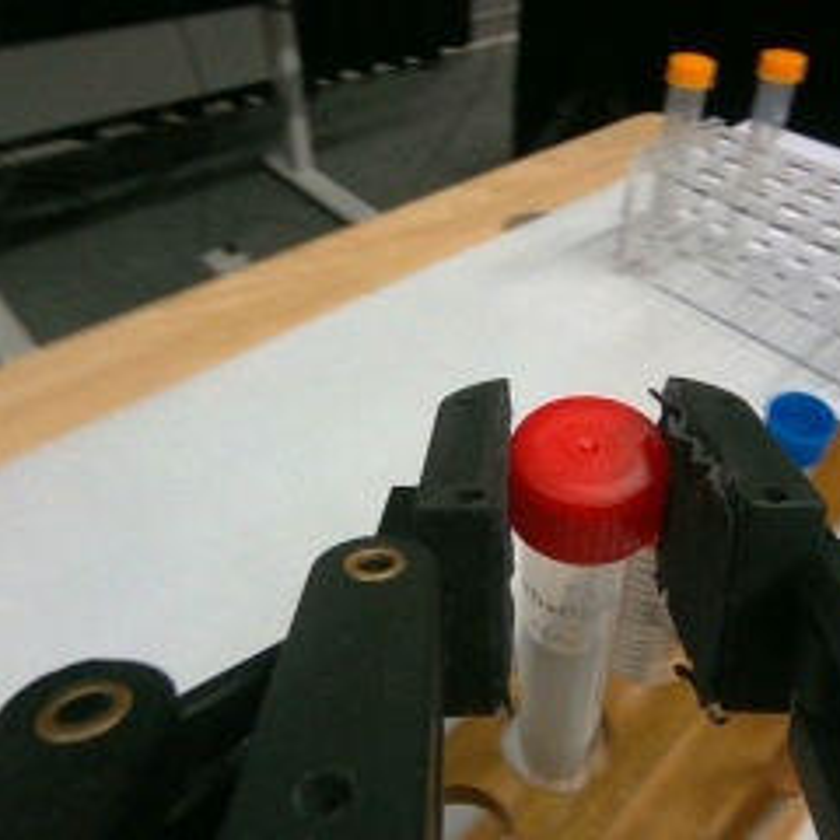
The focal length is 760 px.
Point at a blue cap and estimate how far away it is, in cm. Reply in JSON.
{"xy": [799, 425], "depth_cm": 17.6}
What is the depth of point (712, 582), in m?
0.078
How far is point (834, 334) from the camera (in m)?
0.365
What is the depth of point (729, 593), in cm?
7.4
